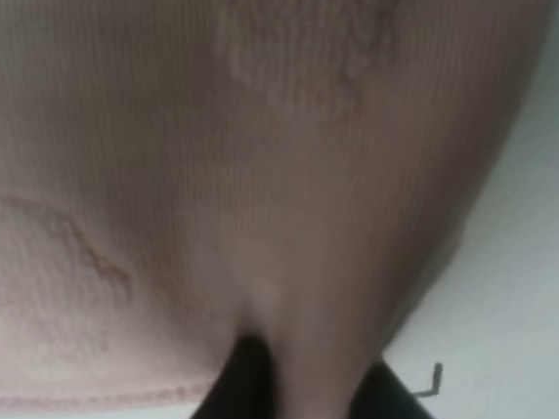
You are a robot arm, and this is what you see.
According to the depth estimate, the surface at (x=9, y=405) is 12 centimeters from the camera.
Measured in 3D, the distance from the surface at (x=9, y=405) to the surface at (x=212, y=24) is 9 centimeters.
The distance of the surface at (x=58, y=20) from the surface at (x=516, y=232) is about 8 centimeters.
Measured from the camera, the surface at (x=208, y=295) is 11 centimeters away.
